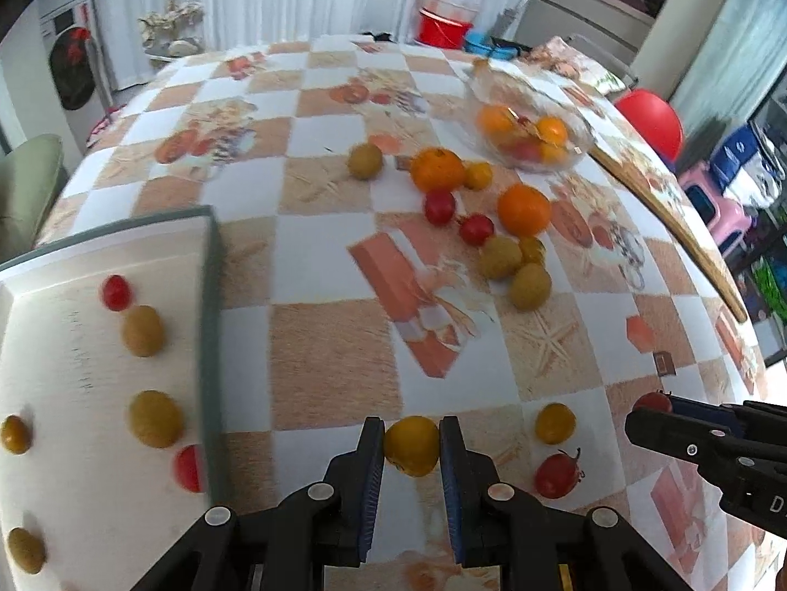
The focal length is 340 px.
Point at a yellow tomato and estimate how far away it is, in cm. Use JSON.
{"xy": [412, 446], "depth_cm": 11.2}
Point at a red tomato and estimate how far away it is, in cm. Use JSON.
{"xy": [556, 476], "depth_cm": 14.3}
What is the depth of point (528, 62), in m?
0.889
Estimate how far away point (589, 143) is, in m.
0.236
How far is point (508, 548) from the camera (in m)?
0.064
